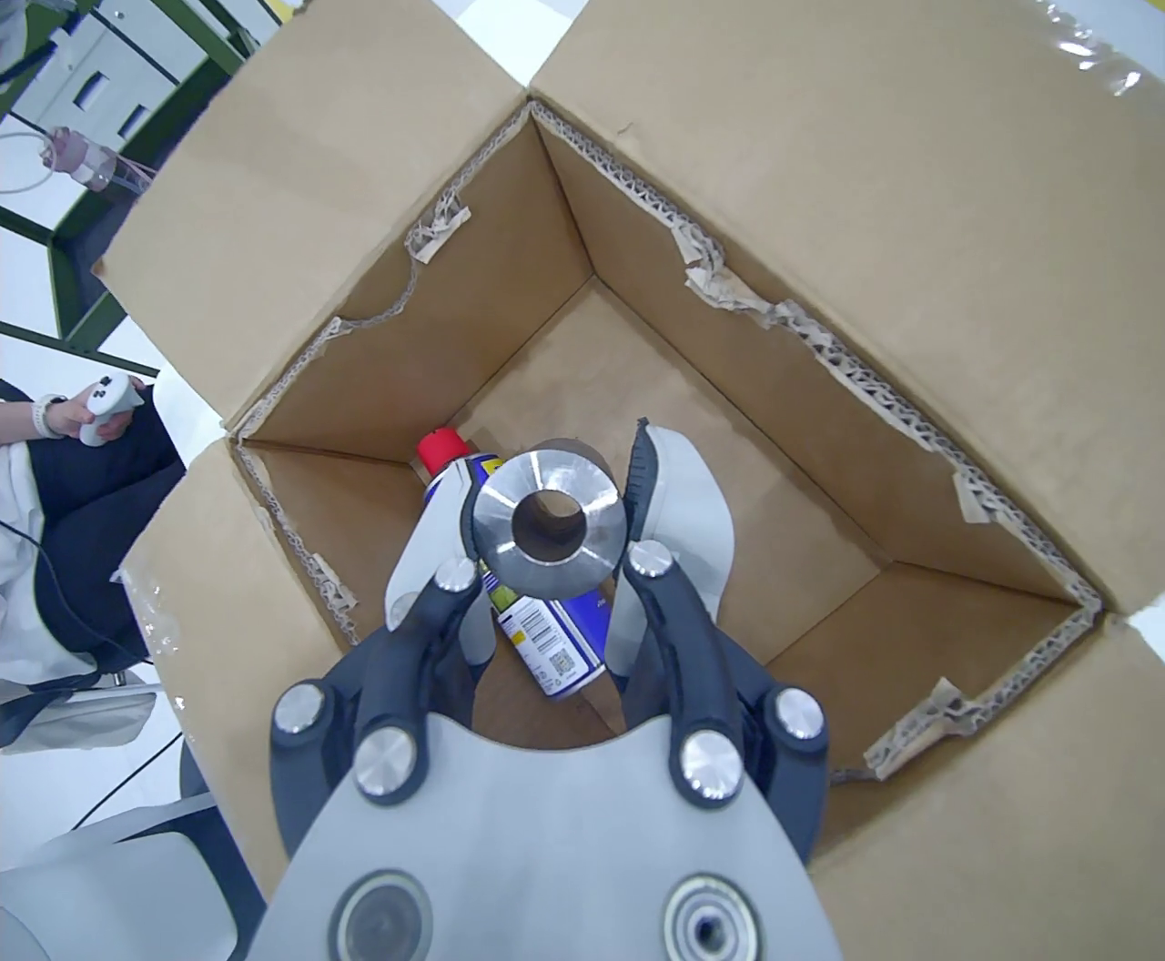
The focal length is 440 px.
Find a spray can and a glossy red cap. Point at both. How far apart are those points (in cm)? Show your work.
Spray can: at (560, 639), depth: about 25.2 cm
Glossy red cap: at (439, 449), depth: about 30.8 cm
Difference across the image: about 14.3 cm
Depth difference = 30.8 - 25.2 = 5.6 cm
Straight-line distance = sqrt(difference across the image^2 + depth difference^2) = sqrt(14.3^2 + 5.6^2) = 15.4 cm
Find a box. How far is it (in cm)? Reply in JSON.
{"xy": [859, 251], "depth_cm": 13.6}
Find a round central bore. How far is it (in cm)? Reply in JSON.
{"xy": [552, 531], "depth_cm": 10.8}
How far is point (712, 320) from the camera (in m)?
0.21
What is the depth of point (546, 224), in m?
0.26
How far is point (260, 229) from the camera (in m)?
0.20
